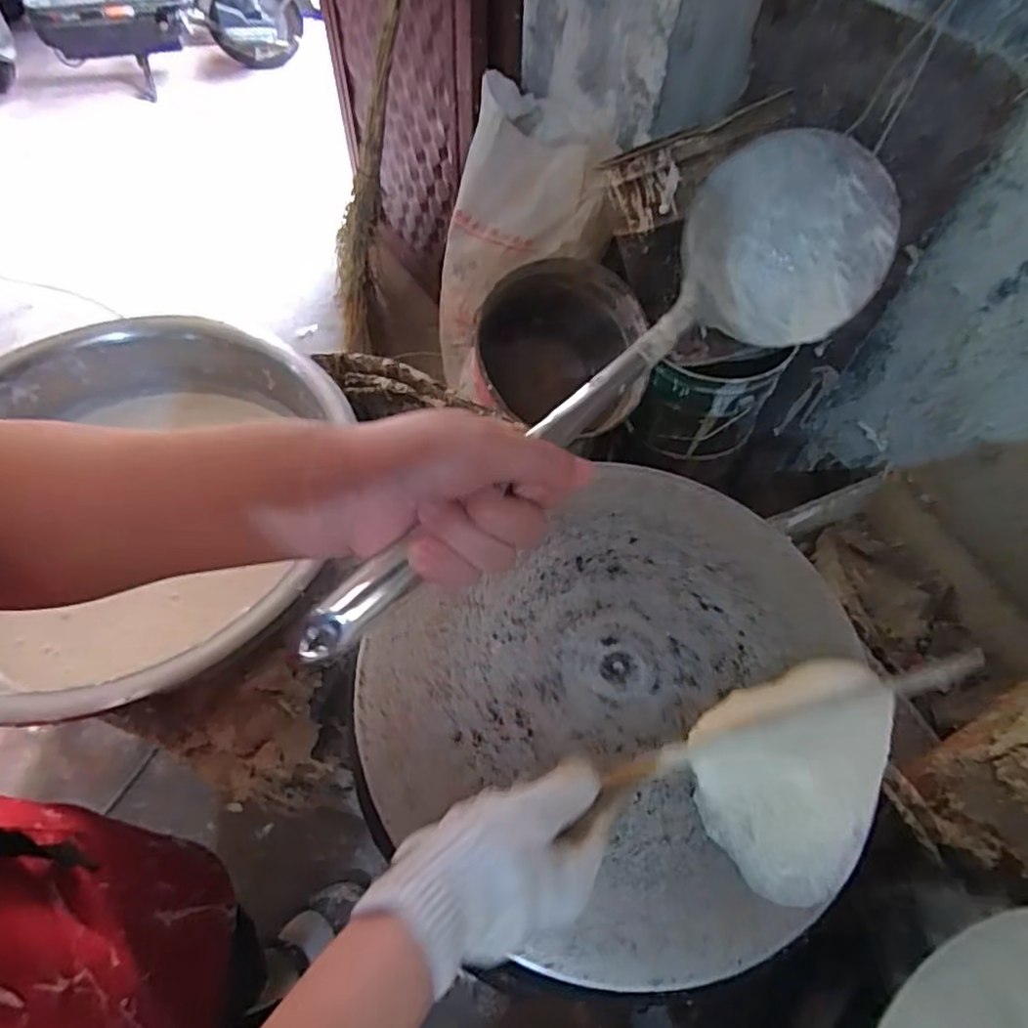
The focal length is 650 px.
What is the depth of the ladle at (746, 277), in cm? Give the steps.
Endpoints: (299, 646), (899, 194)
True span ≈ 33.8 cm
Span in pixels = √((899 − 299)² + (646 − 194)²) = 751 px
Depth = focal length × true span / span in pixels = 650 × 33.8 / 751 = 29.3 cm
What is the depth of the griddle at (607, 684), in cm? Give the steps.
Endpoints: (607, 462), (607, 991)
True span ≈ 38.7 cm
Span in pixels = 991 − 462 = 529 px
Depth = focal length × true span / span in pixels = 650 × 38.7 / 529 = 47.6 cm
